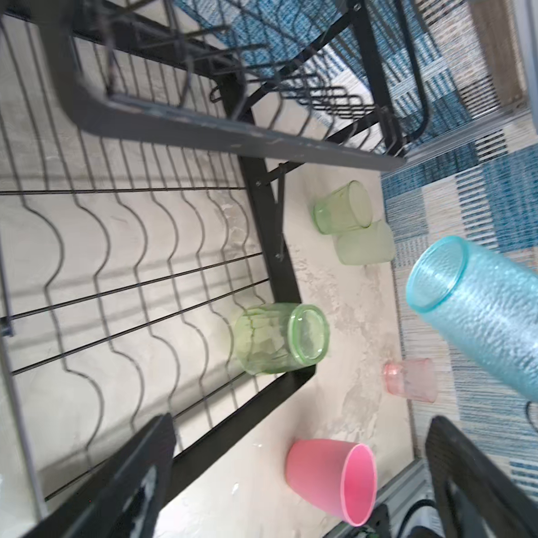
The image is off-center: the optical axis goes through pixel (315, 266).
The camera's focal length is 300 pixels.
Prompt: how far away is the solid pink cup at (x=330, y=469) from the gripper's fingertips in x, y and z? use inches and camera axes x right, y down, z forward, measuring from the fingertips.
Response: [1.5, 7.3, 10.6]

